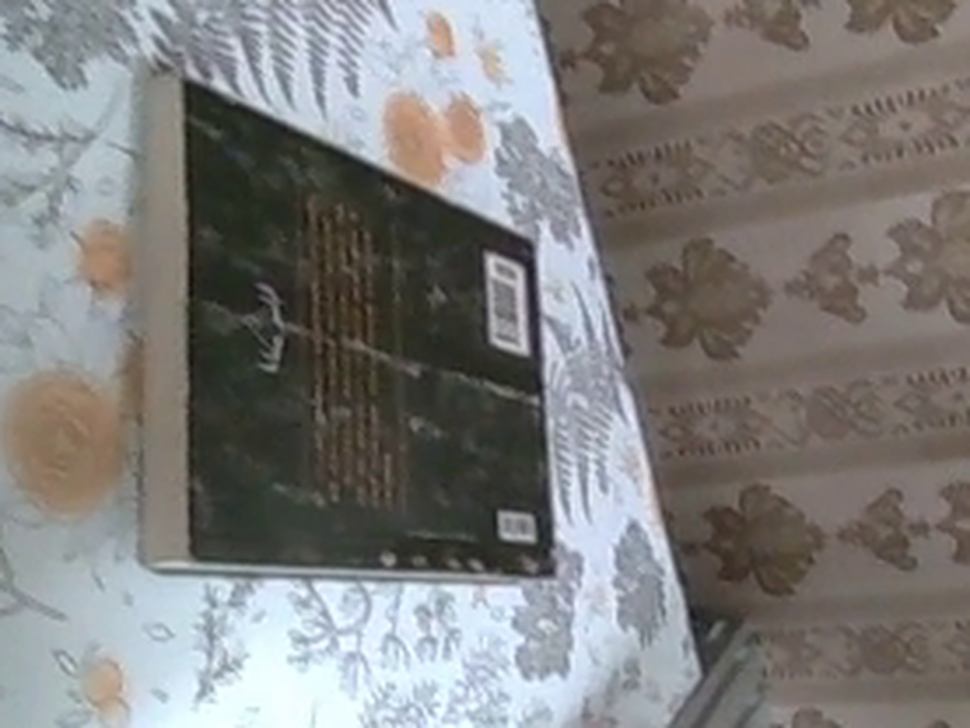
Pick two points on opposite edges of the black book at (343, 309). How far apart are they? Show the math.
Actual span ≈ 14.5 cm
Endpoints: (343, 152), (343, 575)
Apparent span = 575 − 152 = 423 px
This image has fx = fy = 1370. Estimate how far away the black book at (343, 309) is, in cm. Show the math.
Distance from the camera = focal length × actual span / apparent span = 1370 × 14.5 / 423 = 47.0 cm
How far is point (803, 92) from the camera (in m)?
0.683
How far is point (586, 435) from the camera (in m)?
0.640
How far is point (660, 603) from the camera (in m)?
0.690
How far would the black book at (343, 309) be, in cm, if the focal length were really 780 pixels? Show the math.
Distance from the camera = focal length × actual span / apparent span = 780 × 14.5 / 423 = 26.7 cm
